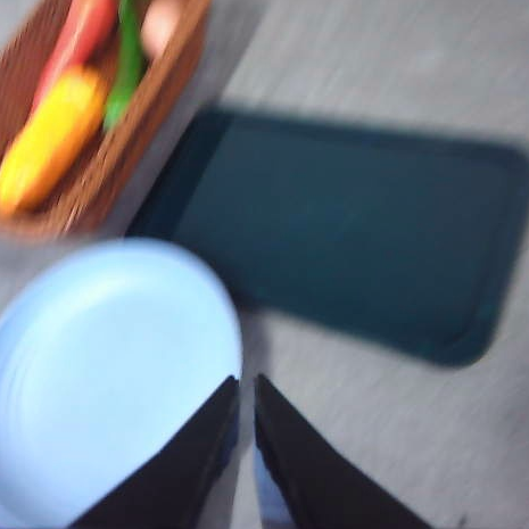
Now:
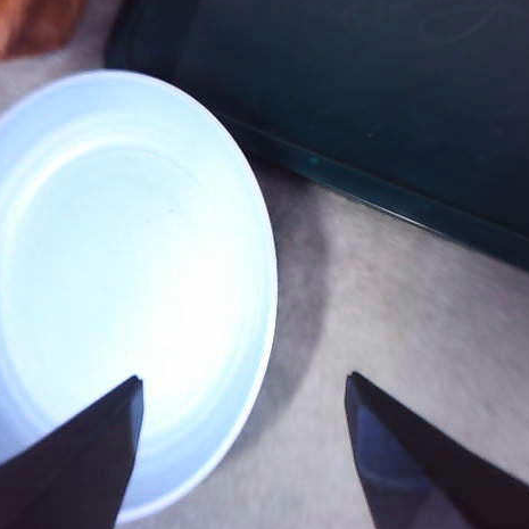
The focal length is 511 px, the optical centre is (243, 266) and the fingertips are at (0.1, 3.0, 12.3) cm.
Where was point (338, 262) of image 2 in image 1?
[275, 354]
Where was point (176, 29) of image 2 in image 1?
[177, 216]
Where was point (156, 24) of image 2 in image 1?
[163, 214]
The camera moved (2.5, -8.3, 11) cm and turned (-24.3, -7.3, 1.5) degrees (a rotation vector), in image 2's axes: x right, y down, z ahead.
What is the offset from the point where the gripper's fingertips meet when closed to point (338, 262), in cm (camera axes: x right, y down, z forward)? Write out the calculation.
In image 1: (275, 354)
Lens distortion: small
Without the rotation = (275, 354) rotated by (24.3, 7.3, -1.5) degrees = (343, 131)
Disparity in y = 131 - 262 = -131 px
Pixels from centre = 131 - 266 = -135 px
Depth = (focal length × move down - pixels from centre × move ahead) / disparity = (511 × (-8.3) - (-135) × 11) / (-131) = (-4241.3 - (-1485)) / (-131) = -2756.3 / (-131) = 21.0 cm
Right of the camera = (x - centre x) × depth / focal length = (338 - 243) × 21.0 / 511 = 3.9 cm
Down from the camera = (y - centre y) × depth / focal length = (262 - 266) × 21.0 / 511 = -0.2 cm
From the fingertips = (right, down, depth) - fingertips = (3.9, -0.2, 21.0) - (0.1, 3.0, 12.3) = (3.8, -3.2, 8.7) cm
Between the fingers? no
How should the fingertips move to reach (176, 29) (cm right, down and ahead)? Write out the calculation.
In image 1: (177, 216)
Lens distortion: small
Without the rotation = (177, 216) rotated by (24.3, 7.3, -1.5) degrees = (234, -25)
Disparity in x = 234 - 176 = 58 px
Pixels from centre = 234 - 243 = -9 px
Depth = (focal length × move right - pixels from centre × move ahead) / disparity = (511 × 2.5 - (-9) × 11) / 58 = (1277.5 - (-99)) / 58 = 1376.5 / 58 = 23.7 cm
Right of the camera = (x - centre x) × depth / focal length = (176 - 243) × 23.7 / 511 = -3.1 cm
Down from the camera = (y - centre y) × depth / focal length = (29 - 266) × 23.7 / 511 = -11.0 cm
From the fingertips = (right, down, depth) - fingertips = (-3.1, -11.0, 23.7) - (0.1, 3.0, 12.3) = (-3.2, -14.0, 11.4) cm
Between the fingers? no
